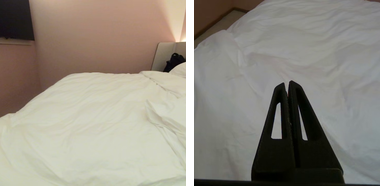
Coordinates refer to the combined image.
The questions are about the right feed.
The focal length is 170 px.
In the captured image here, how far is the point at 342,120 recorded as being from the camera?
0.442 metres

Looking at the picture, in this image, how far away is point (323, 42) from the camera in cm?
72.8

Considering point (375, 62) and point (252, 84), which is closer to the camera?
point (252, 84)

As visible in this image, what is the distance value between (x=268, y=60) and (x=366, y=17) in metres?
0.904

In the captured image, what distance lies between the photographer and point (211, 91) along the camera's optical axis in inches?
14.98

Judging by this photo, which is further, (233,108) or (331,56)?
(331,56)

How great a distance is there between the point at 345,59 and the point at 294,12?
44.1 centimetres

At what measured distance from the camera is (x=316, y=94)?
0.459 meters

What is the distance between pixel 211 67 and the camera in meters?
0.421

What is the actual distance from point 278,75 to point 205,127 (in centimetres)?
22.9

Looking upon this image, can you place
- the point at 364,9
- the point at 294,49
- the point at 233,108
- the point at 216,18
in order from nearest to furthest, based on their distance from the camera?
the point at 233,108 < the point at 294,49 < the point at 364,9 < the point at 216,18

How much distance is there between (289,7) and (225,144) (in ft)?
2.828

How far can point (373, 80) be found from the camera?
58.8 centimetres

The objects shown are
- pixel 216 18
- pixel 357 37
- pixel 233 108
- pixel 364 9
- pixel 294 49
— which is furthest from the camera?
pixel 216 18

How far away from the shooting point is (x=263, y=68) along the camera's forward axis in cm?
46.9

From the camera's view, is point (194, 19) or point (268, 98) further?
point (194, 19)

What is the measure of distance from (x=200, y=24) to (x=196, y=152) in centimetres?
169.7

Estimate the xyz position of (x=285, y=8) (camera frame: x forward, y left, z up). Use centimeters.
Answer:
(92.6, 1.0, 46.1)

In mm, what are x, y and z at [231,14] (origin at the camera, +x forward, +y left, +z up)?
(2221, 758, 1062)

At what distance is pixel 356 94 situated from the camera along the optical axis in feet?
1.675

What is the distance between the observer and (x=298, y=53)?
0.607 metres

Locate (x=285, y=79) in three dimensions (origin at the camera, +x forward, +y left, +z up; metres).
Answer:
(0.455, 0.006, 0.036)

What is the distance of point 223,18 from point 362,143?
7.190ft
